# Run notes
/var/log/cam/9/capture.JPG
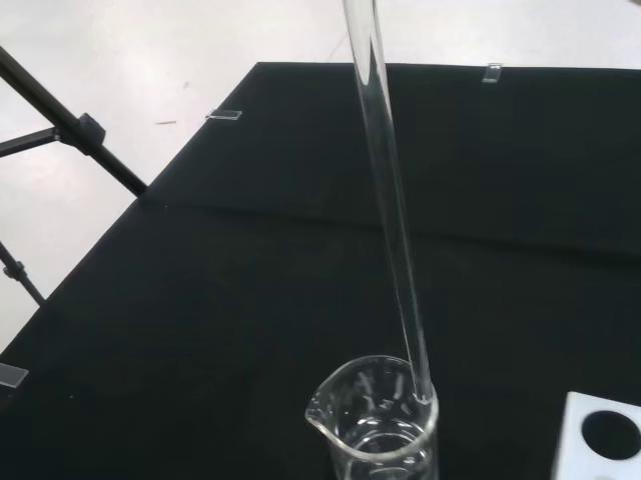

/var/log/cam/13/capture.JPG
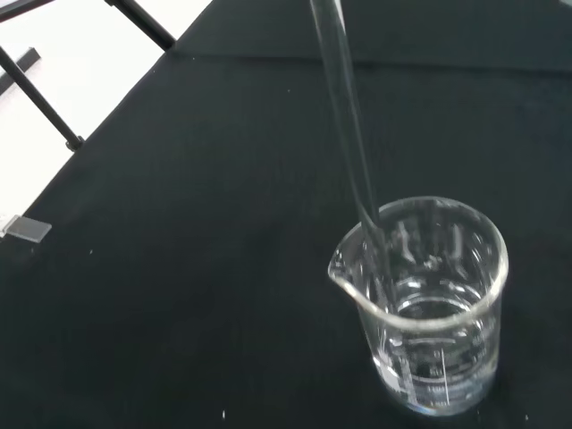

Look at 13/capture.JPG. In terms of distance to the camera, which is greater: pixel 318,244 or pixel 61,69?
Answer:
pixel 61,69
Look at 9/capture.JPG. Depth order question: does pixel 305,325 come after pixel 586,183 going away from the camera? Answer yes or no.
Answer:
no
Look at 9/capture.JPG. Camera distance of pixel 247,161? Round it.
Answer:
0.72 metres
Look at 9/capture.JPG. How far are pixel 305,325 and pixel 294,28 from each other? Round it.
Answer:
2.25 metres
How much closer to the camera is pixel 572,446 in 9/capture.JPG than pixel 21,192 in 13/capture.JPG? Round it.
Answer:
1.27 metres
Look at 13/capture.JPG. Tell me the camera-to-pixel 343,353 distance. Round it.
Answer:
0.32 metres
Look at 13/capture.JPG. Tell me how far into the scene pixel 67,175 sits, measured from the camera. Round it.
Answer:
0.49 metres
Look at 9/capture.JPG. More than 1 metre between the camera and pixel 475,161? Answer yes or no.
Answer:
no
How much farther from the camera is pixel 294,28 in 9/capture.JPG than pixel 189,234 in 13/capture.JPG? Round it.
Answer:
2.15 metres
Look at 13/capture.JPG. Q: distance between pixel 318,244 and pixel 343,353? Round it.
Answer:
0.08 metres
